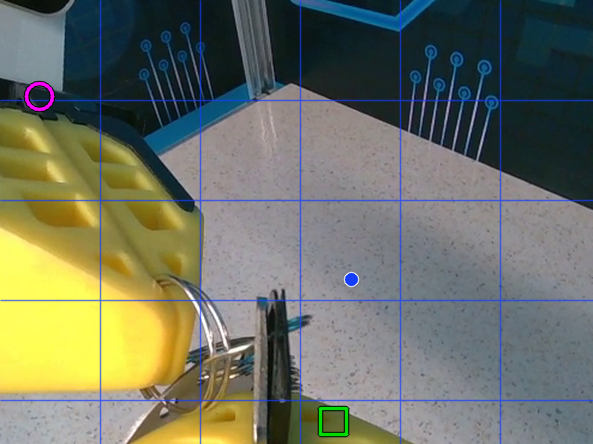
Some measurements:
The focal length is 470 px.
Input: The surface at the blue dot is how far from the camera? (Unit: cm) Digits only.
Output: 51.8
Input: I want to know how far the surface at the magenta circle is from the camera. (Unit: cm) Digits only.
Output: 11.2
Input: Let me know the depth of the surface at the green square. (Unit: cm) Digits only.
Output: 7.6
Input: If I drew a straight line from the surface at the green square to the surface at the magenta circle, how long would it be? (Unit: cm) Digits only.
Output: 10.1
